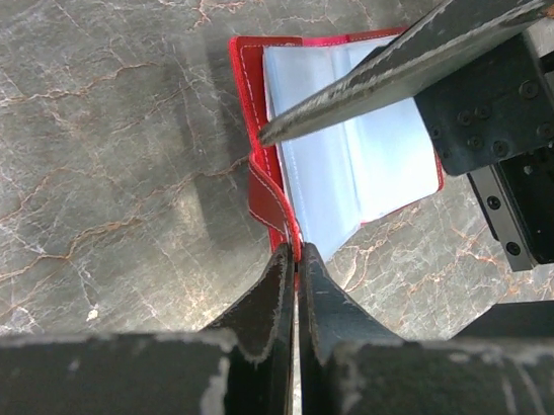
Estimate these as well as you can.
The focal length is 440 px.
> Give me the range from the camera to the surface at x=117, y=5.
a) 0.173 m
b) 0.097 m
a) 0.173 m
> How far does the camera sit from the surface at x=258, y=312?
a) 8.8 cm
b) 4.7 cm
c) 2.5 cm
a) 8.8 cm
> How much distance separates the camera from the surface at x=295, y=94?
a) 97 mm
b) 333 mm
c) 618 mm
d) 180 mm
d) 180 mm
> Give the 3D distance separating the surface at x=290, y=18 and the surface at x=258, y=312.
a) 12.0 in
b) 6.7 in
b) 6.7 in
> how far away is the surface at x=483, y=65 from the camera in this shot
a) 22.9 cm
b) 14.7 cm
b) 14.7 cm
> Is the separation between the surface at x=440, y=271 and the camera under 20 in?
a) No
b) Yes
b) Yes
